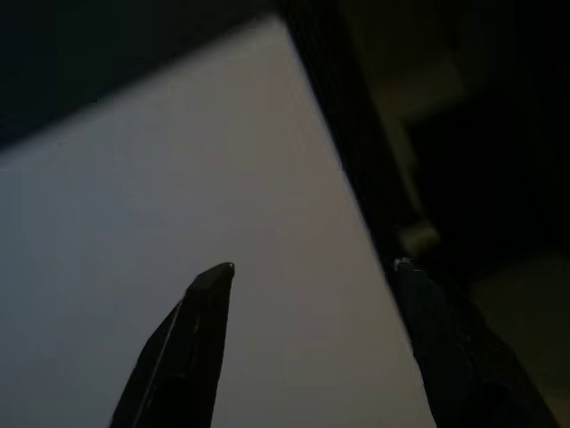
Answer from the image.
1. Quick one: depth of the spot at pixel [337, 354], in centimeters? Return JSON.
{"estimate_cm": 44.4}
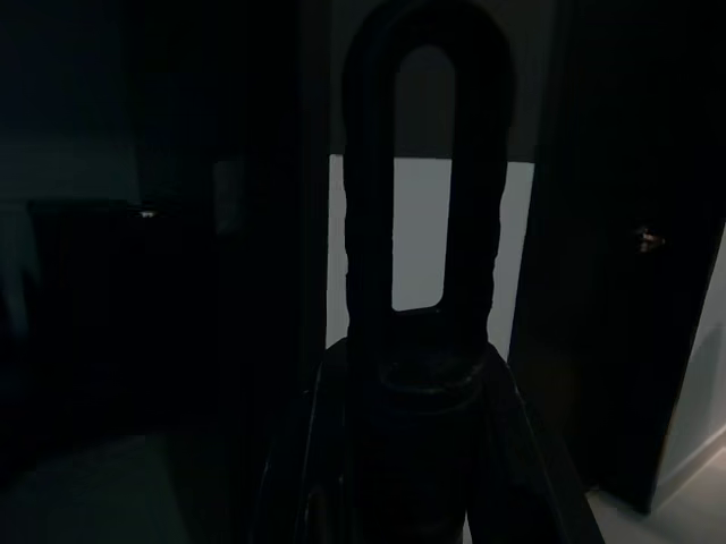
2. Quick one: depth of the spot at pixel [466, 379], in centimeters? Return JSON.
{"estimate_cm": 7.1}
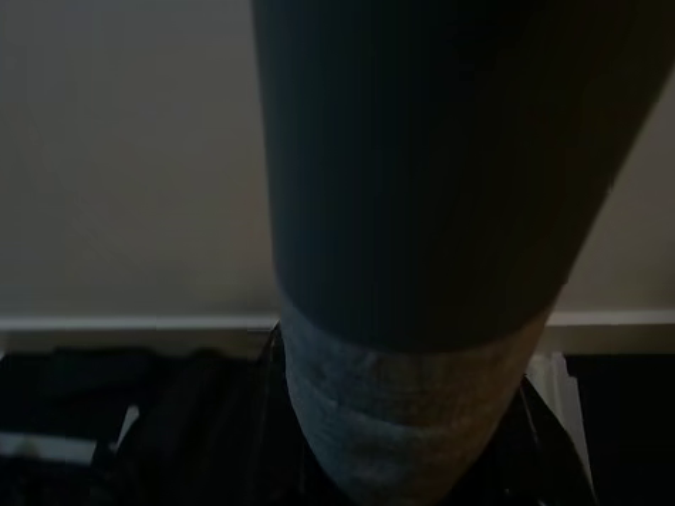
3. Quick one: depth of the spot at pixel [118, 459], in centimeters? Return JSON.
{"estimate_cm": 76.2}
